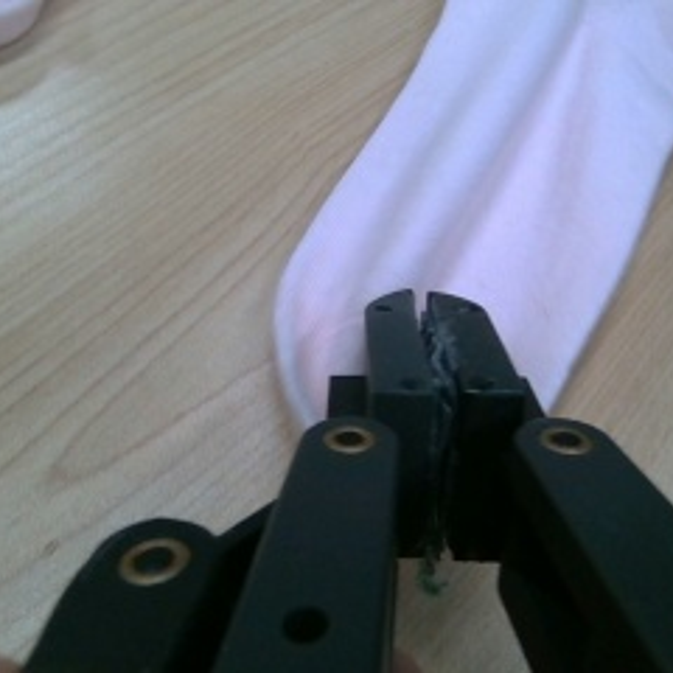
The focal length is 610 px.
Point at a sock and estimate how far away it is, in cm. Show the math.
Position in the image: (528, 169)
Opposite edges: (386, 115), (627, 264)
Span in pixels = sqrt((627 - 386)^2 + (264 - 115)^2) = 283 px
Physical span: about 6.4 cm
Depth = focal length * physical span / span in pixels = 610 * 6.4 / 283 = 13.8 cm
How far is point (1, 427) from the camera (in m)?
0.101
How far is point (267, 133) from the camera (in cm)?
13.9
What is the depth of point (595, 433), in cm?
7.3
